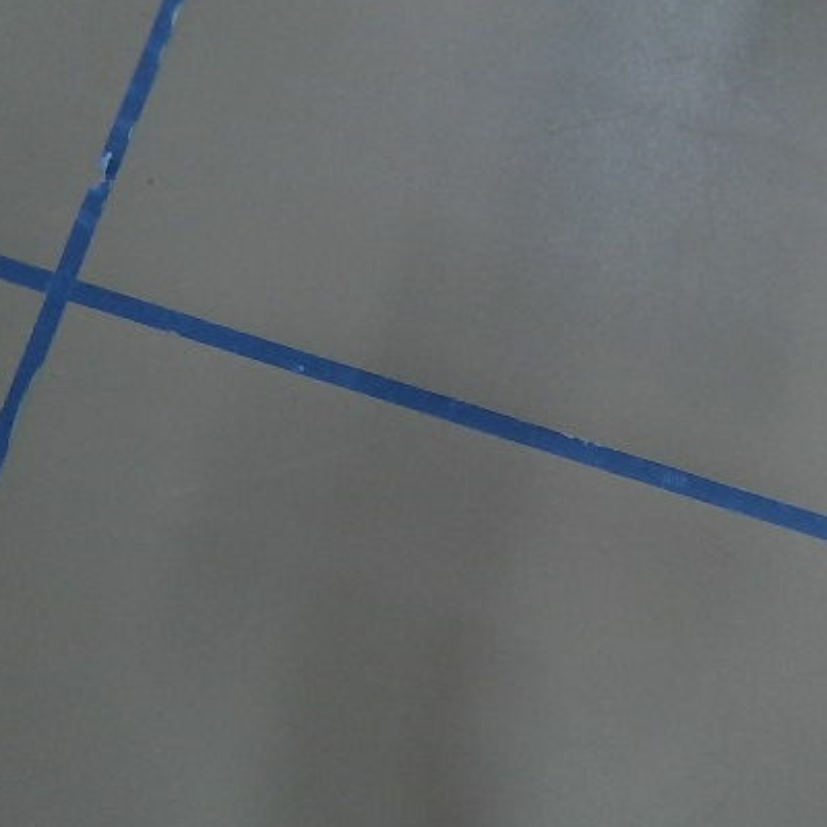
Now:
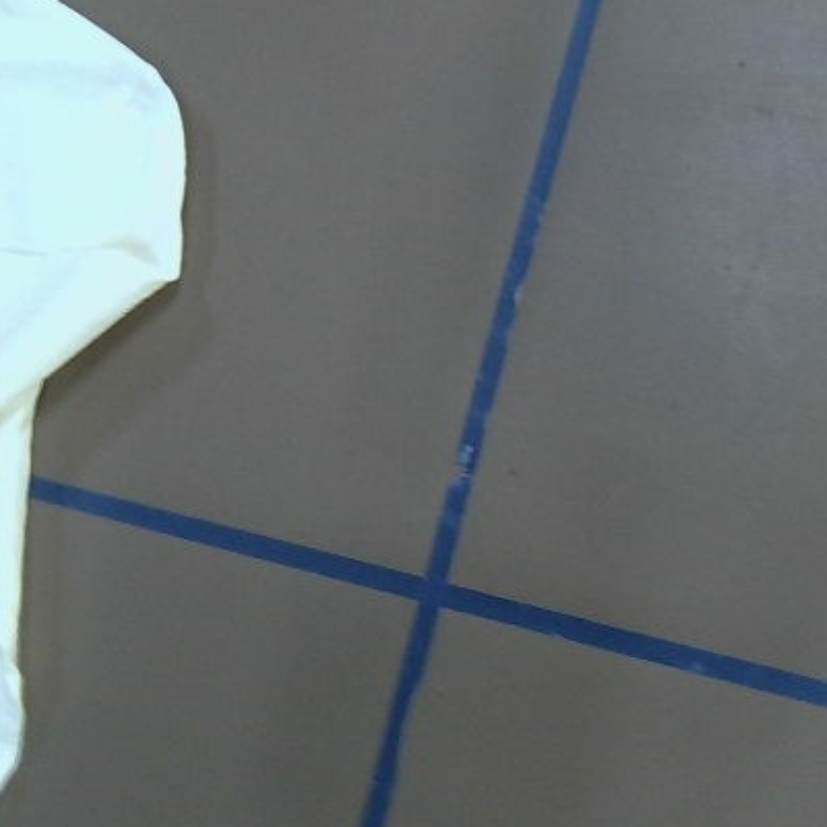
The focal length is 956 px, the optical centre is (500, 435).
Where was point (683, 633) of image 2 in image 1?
[290, 338]
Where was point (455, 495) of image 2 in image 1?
[93, 198]
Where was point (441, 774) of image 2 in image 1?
[51, 449]
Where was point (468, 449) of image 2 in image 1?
[109, 157]
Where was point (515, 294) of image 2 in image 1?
[173, 13]
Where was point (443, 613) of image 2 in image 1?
[69, 306]
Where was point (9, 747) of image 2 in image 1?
out of view
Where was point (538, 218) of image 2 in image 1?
out of view
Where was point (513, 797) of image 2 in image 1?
[116, 473]
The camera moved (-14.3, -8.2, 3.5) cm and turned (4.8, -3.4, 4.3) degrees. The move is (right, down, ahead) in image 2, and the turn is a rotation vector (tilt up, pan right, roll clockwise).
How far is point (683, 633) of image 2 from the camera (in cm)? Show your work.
Same point in image 1: (290, 338)
Lens distortion: small
With the camera's turn undone = (290, 338) rotated by (-4.8, 3.4, -4.3) degrees = (346, 433)
Parallax in x = 346 - 683 = -337 px
Pixels from centre = 346 - 500 = -154 px
Depth = (focal length · move right - pixels from centre · move ahead) / parallax = (956 · (-14.3) - (-154) · 3.5) / (-337) = (-13670.8 - (-539)) / (-337) = -13131.8 / (-337) = 39.0 cm
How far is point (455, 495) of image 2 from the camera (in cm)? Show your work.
Same point in image 1: (93, 198)
Lens distortion: small
With the camera's turn undone = (93, 198) rotated by (-4.8, 3.4, -4.3) degrees = (151, 314)
Parallax in x = 151 - 455 = -304 px
Pixels from centre = 151 - 500 = -349 px
Depth = (focal length · move right - pixels from centre · move ahead) / parallax = (956 · (-14.3) - (-349) · 3.5) / (-304) = (-13670.8 - (-1221.5)) / (-304) = -12449.3 / (-304) = 41.0 cm
